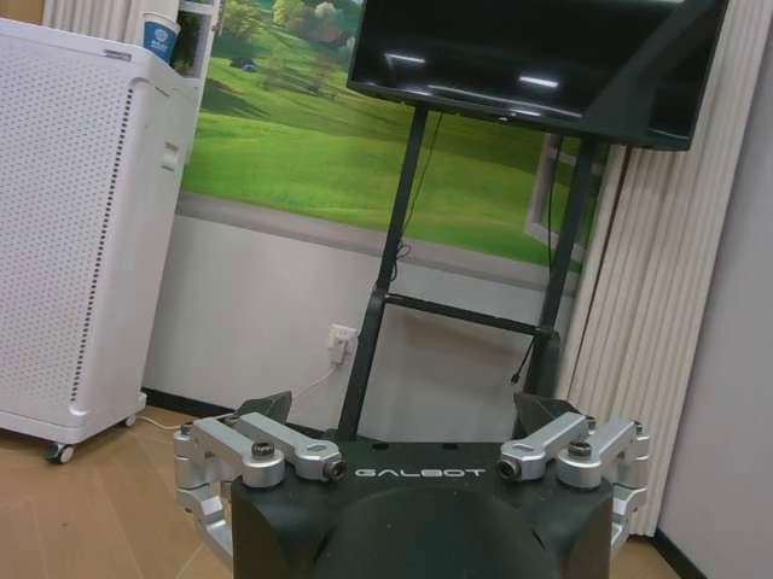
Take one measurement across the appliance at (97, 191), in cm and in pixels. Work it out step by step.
Real span ~ 99.8 cm
Opposite edges: (97, 39), (97, 432)
Span in the image = 432 - 39 = 393 px
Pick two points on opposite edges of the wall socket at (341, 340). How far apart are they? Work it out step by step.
Real span ~ 12.2 cm
Opposite edges: (336, 363), (345, 327)
Span in the image = sqrt((345 - 336)**2 + (363 - 327)**2) = 37 px
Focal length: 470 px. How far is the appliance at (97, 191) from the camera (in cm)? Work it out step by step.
Distance from the camera = focal length * real span / span in the image = 470 * 99.8 / 393 = 119.4 cm
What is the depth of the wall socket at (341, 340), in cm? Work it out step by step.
Distance from the camera = focal length * real span / span in the image = 470 * 12.2 / 37 = 155.0 cm
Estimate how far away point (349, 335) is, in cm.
160.4
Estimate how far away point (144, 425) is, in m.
1.51
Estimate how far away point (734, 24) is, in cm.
138.3
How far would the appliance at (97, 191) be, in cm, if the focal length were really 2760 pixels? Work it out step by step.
Distance from the camera = focal length * real span / span in the image = 2760 * 99.8 / 393 = 700.9 cm
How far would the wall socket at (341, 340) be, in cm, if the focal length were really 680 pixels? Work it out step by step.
Distance from the camera = focal length * real span / span in the image = 680 * 12.2 / 37 = 224.2 cm
